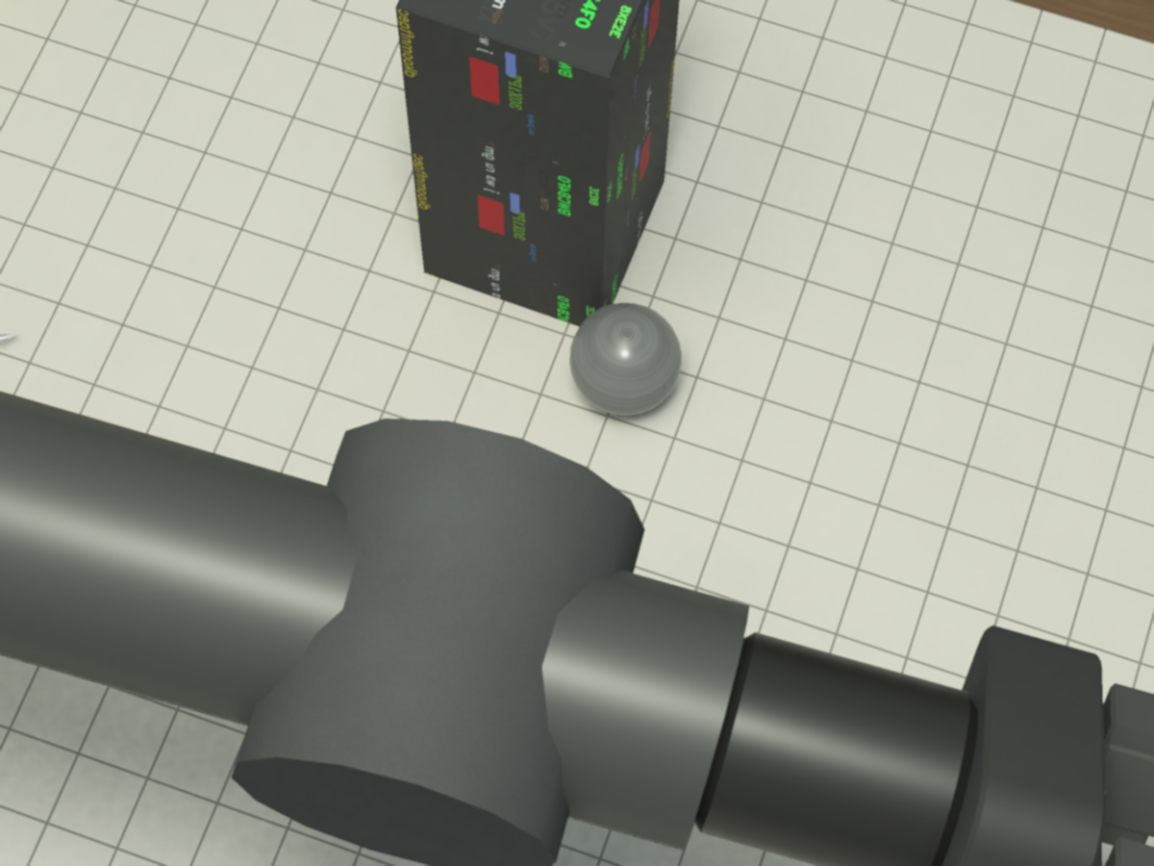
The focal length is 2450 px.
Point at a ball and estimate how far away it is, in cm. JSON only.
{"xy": [625, 358], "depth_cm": 84.4}
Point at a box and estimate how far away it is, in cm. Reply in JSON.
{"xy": [537, 141], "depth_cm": 77.8}
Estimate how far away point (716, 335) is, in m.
0.890
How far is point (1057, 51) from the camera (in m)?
0.939
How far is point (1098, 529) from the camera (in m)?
0.861
